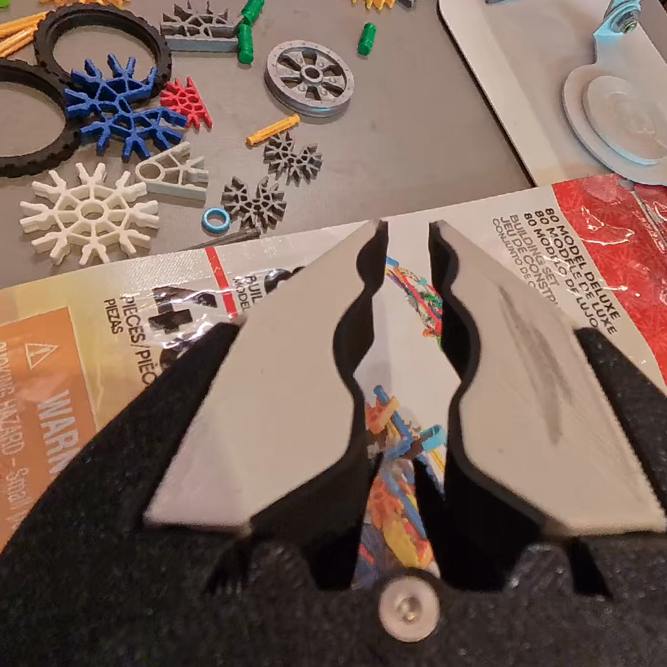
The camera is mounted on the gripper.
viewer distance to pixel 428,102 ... 9 inches
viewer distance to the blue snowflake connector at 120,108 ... 7 inches
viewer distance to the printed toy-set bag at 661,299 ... 9 inches
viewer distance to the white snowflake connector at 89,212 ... 7 inches
